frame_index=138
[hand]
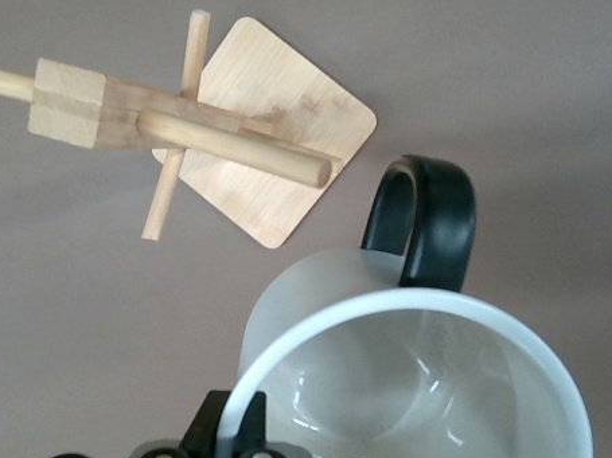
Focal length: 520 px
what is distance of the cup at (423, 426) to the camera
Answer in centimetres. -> Estimated at 19.9 cm.
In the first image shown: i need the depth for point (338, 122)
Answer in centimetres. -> That's 47.9 cm.
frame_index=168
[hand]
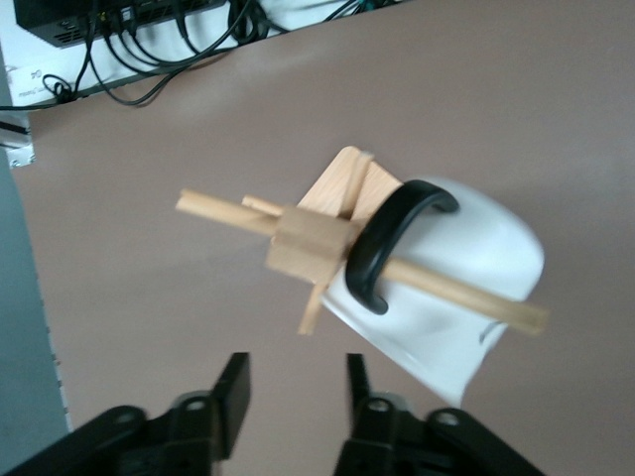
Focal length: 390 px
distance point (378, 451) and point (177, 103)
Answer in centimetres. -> It's about 51.9 cm.
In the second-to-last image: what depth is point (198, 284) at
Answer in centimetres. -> 52.5 cm.
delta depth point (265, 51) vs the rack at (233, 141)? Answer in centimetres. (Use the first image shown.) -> Point (265, 51) is farther by 29.7 cm.
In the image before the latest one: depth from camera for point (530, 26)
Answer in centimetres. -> Around 46.1 cm.
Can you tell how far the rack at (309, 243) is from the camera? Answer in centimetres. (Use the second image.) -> Estimated at 14.0 cm.
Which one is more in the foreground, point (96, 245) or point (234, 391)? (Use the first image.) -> Point (234, 391), by the look of it.
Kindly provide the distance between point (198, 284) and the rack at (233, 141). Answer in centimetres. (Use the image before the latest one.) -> They're about 36.6 cm apart.
